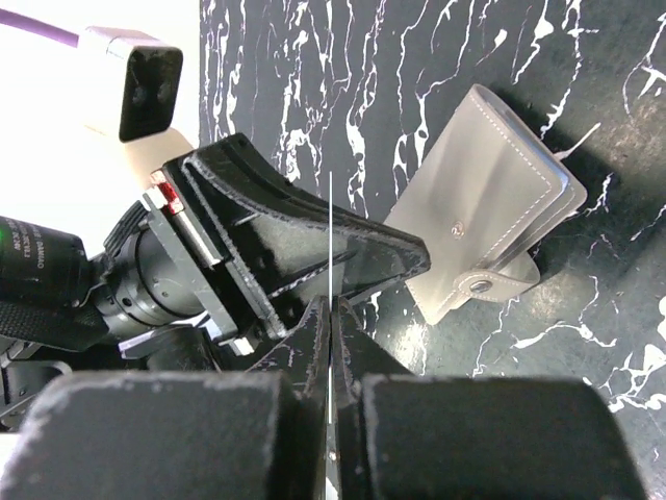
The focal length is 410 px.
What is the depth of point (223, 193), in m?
0.180
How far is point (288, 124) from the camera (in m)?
0.365
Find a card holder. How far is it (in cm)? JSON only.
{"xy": [489, 192], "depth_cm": 18.6}
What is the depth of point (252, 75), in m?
0.403
